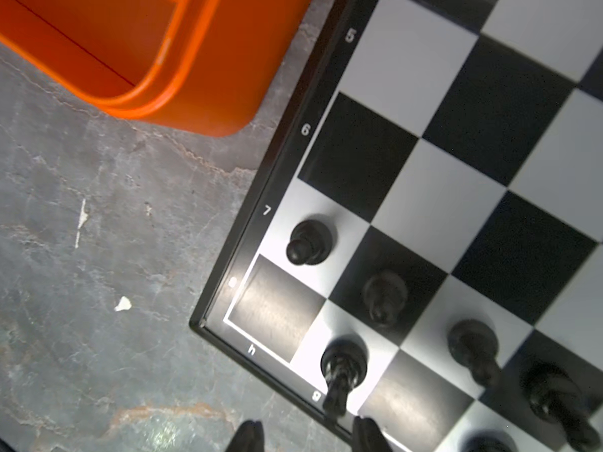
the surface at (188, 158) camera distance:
6 inches.
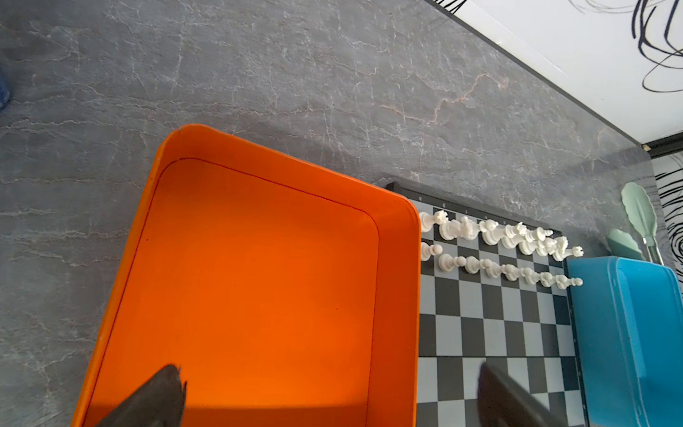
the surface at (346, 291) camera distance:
10 inches.
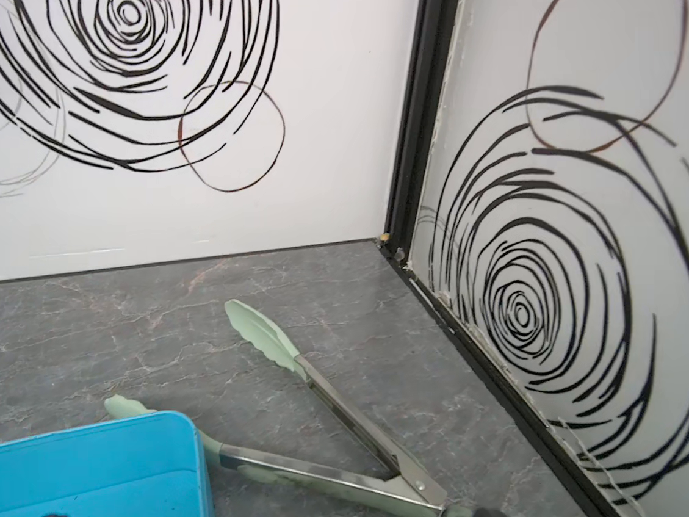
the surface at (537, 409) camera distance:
15 inches.
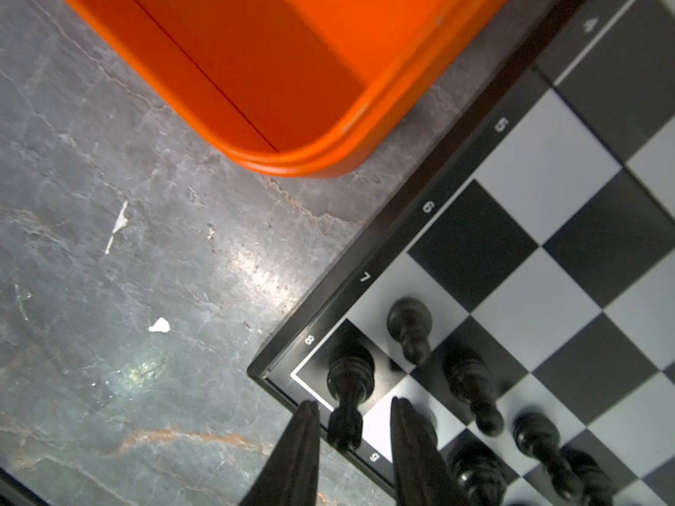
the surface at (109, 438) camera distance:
6 inches.
